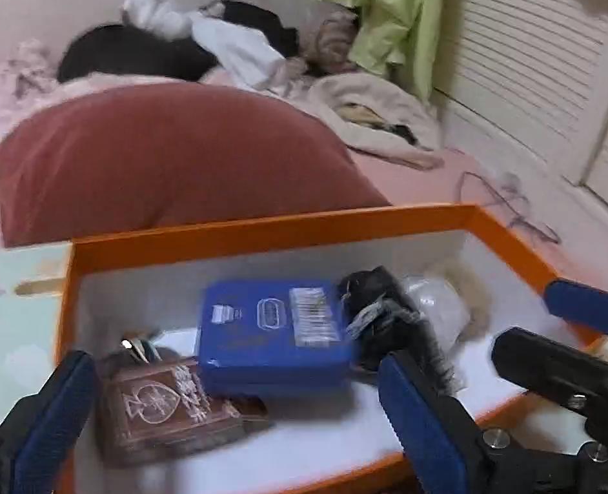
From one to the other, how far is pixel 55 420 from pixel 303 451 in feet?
0.382

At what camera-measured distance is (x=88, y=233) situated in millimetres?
268

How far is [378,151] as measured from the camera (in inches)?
31.74

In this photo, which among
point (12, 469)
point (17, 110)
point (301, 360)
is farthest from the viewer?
point (17, 110)

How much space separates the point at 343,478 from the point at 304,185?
10.77 inches

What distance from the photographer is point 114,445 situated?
140mm

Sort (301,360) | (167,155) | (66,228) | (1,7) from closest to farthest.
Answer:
(301,360), (66,228), (167,155), (1,7)

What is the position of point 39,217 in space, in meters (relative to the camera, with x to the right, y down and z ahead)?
(-0.199, -0.023, 0.255)

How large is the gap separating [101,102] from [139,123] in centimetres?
5.2

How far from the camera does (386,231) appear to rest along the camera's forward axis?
0.745 feet

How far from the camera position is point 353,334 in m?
0.173

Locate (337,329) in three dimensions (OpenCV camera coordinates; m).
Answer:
(0.015, 0.034, 0.166)

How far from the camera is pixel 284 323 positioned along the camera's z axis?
0.167 m

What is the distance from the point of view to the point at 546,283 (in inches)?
7.84

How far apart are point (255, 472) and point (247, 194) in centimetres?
22.1

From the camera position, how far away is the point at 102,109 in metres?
0.298

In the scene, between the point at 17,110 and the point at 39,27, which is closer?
the point at 17,110

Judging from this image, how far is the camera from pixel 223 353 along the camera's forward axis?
0.495ft

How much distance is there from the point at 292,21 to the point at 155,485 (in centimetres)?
139.9

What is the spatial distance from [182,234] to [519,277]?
194mm

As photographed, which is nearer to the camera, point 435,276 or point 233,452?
point 233,452

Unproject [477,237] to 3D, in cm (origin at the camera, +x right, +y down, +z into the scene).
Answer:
(11.7, -0.6, 24.8)

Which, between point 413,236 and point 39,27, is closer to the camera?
point 413,236
